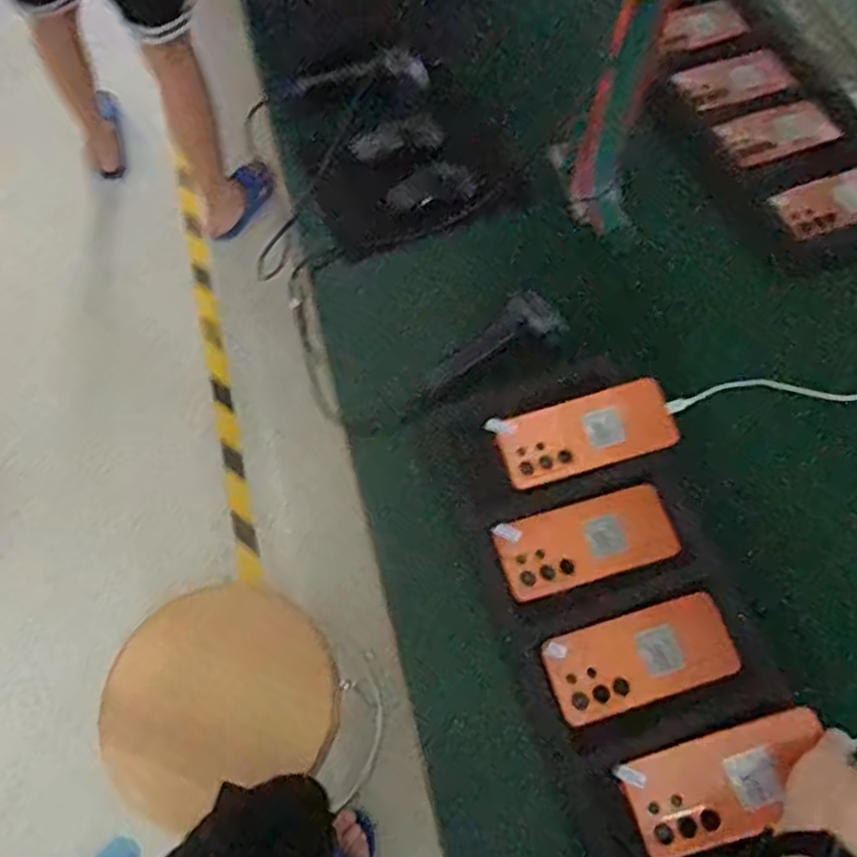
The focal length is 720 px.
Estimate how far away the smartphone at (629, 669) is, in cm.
66.9
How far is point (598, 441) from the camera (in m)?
0.743
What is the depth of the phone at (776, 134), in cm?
97.1
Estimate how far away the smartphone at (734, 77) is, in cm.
100.8
